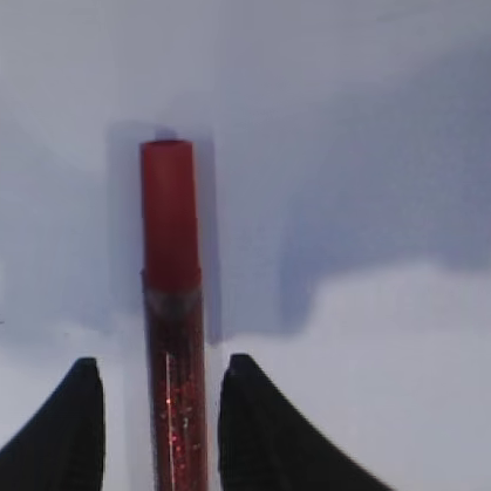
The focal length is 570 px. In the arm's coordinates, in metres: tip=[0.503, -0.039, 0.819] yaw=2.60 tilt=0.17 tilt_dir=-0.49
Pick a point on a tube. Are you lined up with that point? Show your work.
Tube: pixel (171, 227)
Spot straight below the gripper: (167, 333)
Error right in the image ≈ 0.000 m
Error up in the image ≈ 0.026 m
Image right, in the arm's axes = (cos(yaw), sin(yaw)) = (cos(2.60), sin(2.60)) = (-0.857, 0.516)
Image up, in the arm's axes = (-sin(yaw), cos(yaw)) = (-0.516, -0.857)
Move = error right · image right + error up · image up = 0.000 · (-0.857, 0.516) + 0.026 · (-0.516, -0.857) = (-0.013, -0.022) m
Goal = tip + move = (0.503, -0.039) + (-0.013, -0.022) = (0.490, -0.061) m
Length of the move = √((-0.013)² + (-0.022)²) = 0.026 m
Lined up (within 0.02 m)? 0.026 ≥ 0.02, so no
